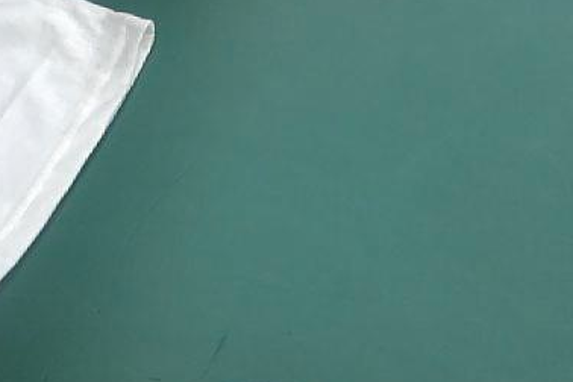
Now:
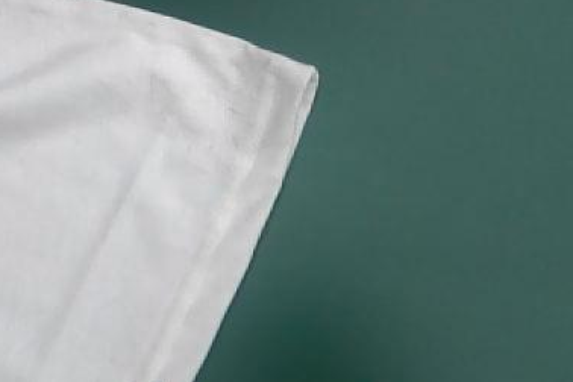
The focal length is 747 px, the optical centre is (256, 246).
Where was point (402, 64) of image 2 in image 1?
[209, 30]
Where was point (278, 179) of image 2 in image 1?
[125, 88]
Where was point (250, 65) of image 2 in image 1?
[111, 22]
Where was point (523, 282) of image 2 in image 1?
[283, 154]
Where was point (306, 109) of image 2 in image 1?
[147, 49]
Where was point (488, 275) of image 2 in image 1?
[261, 149]
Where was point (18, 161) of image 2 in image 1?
out of view
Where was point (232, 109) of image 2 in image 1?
[97, 46]
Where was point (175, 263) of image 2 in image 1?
[50, 133]
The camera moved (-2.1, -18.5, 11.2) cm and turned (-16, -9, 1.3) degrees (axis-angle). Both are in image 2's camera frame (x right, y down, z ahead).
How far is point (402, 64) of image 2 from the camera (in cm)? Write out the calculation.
Match in image 1: (209, 30)
Lens distortion: small
Without the rotation = (209, 30) rotated by (16, 9, -1.3) degrees = (321, -224)
Parallax in y = -224 - 64 = -288 px
Pixels from centre = -224 - 246 = -470 px
Depth = (focal length * move down - pixels from centre * move ahead) / parallax = (747 * (-18.5) - (-470) * 11.2) / (-288) = (-13819.5 - (-5264)) / (-288) = -8555.5 / (-288) = 29.7 cm
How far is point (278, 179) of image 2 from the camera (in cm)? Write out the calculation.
Match in image 1: (125, 88)
Lens distortion: small
Without the rotation = (125, 88) rotated by (16, 9, -1.3) degrees = (231, -144)
Parallax in y = -144 - 179 = -323 px
Pixels from centre = -144 - 246 = -390 px
Depth = (focal length * move down - pixels from centre * move ahead) / parallax = (747 * (-18.5) - (-390) * 11.2) / (-323) = (-13819.5 - (-4368)) / (-323) = -9451.5 / (-323) = 29.3 cm
